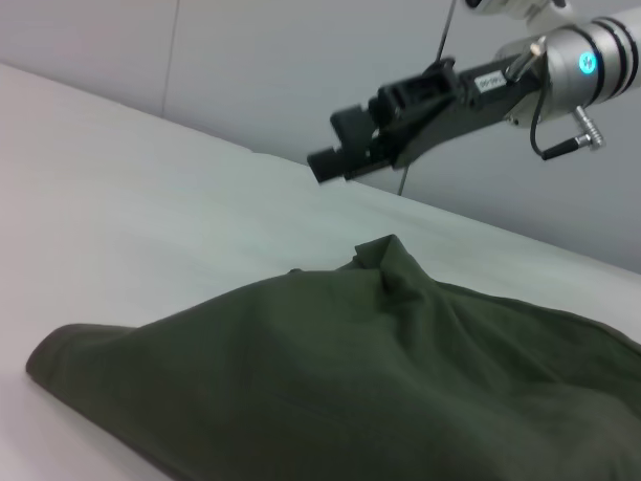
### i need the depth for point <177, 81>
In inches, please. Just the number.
37.8

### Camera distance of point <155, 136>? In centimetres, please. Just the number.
82.1

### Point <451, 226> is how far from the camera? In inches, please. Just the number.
28.9

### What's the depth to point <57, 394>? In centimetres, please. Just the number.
28.0

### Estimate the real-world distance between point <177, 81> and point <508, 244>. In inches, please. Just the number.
21.5

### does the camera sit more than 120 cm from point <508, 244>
nope

